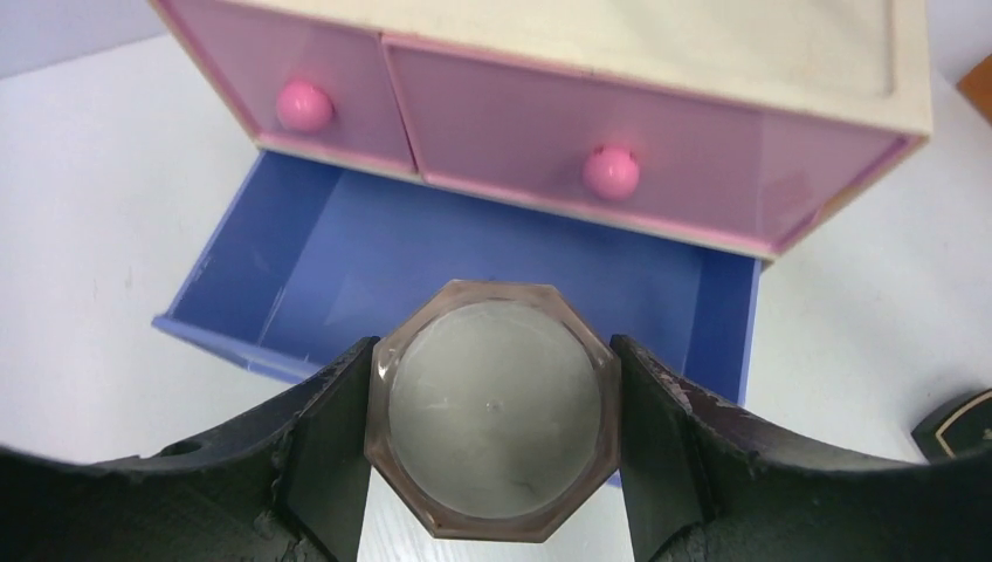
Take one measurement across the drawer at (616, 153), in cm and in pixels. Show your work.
Actual size ≈ 14.8 cm
Opposite edges: (402, 111), (836, 196)
Apparent size = √((836 − 402)² + (196 − 111)²) = 442 px
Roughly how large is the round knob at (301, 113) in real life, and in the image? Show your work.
Actual size ≈ 1.8 cm
Opposite edges: (293, 130), (315, 86)
Apparent size = √((315 − 293)² + (130 − 86)²) = 49 px
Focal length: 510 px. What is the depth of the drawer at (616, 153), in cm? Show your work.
Depth = focal length × actual size / apparent size = 510 × 14.8 / 442 = 17.1 cm
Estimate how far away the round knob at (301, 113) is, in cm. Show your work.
Depth = focal length × actual size / apparent size = 510 × 1.8 / 49 = 18.7 cm
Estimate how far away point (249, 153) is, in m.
0.410
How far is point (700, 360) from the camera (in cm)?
24.2
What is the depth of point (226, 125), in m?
0.420
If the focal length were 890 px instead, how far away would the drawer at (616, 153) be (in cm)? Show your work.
Depth = focal length × actual size / apparent size = 890 × 14.8 / 442 = 29.8 cm
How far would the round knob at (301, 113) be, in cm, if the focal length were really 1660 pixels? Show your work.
Depth = focal length × actual size / apparent size = 1660 × 1.8 / 49 = 61.0 cm
